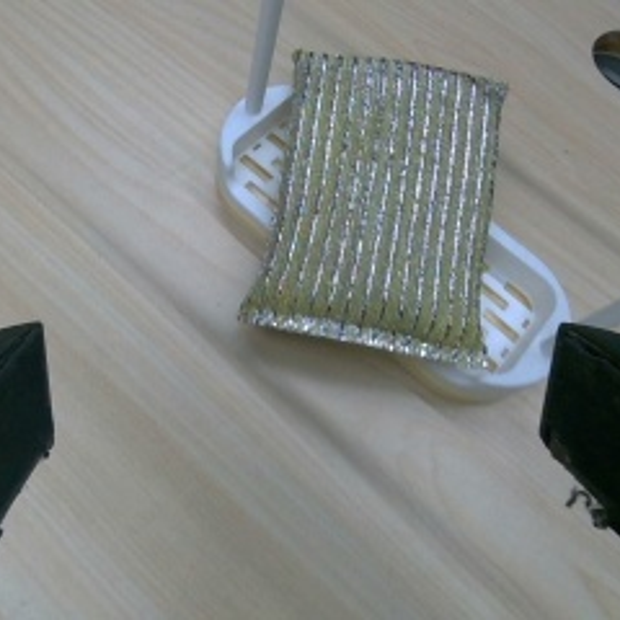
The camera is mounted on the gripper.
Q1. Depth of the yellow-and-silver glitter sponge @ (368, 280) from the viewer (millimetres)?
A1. 215 mm.

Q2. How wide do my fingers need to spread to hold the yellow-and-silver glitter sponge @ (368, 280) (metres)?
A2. 0.085 m.

